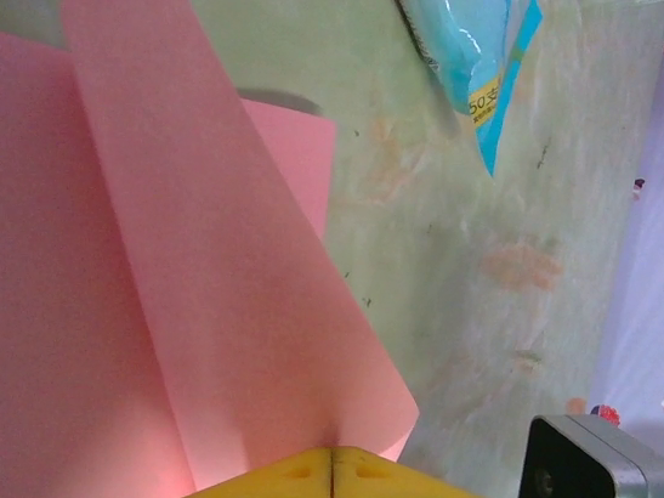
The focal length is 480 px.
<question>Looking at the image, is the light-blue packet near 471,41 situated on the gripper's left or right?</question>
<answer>Right.</answer>
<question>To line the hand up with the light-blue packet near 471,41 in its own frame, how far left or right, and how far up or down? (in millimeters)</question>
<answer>Right by 40 millimeters, up by 68 millimeters.</answer>
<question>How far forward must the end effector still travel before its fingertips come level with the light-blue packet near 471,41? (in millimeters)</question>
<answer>92 millimeters.</answer>
